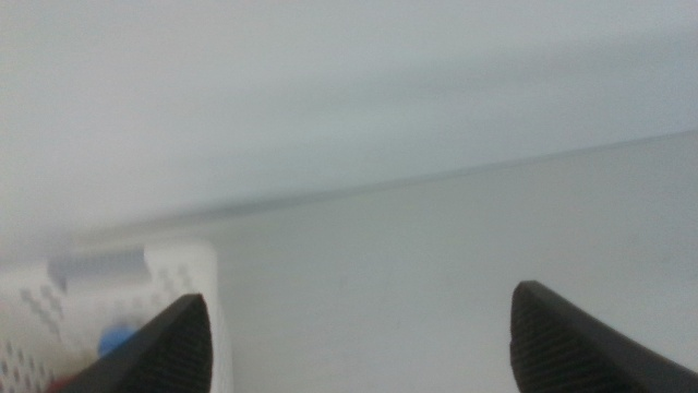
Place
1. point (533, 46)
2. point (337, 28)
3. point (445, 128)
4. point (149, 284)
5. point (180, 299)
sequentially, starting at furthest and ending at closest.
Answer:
point (445, 128), point (533, 46), point (337, 28), point (149, 284), point (180, 299)

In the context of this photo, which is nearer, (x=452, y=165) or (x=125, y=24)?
(x=125, y=24)

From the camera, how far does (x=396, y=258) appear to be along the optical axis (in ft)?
1.874

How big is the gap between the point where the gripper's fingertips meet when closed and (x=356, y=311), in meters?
0.420

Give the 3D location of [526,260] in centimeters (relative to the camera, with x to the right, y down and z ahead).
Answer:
(19.6, 7.0, 56.4)

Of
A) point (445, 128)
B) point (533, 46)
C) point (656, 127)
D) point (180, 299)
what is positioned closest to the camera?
point (180, 299)

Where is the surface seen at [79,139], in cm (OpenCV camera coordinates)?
(-27.2, -5.9, 49.1)

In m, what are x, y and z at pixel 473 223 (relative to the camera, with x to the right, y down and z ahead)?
(0.145, 0.029, 0.598)

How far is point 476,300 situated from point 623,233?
0.204 meters

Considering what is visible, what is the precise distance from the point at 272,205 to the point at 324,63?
205mm

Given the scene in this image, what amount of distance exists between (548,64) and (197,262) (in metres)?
0.416

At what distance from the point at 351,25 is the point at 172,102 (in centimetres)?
18.9

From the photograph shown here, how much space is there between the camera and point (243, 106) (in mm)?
504

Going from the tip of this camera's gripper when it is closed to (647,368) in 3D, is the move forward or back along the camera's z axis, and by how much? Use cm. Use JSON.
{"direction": "back", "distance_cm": 4.1}

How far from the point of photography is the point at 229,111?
0.504 metres

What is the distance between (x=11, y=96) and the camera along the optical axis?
0.450 m

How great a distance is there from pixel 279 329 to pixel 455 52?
1.115ft

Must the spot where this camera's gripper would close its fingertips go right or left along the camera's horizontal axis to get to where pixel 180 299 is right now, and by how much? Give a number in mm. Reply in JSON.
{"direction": "left", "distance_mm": 41}

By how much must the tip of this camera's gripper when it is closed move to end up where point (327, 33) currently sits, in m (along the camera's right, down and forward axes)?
(-0.029, -0.186, 0.351)

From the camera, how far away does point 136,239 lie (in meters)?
0.597

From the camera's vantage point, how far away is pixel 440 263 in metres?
0.564

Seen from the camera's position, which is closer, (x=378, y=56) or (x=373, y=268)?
(x=378, y=56)

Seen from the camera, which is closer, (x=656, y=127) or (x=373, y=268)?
(x=373, y=268)

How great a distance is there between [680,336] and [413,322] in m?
0.267

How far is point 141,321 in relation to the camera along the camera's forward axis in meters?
0.450

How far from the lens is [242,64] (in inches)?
18.60

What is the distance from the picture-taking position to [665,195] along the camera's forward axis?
614mm
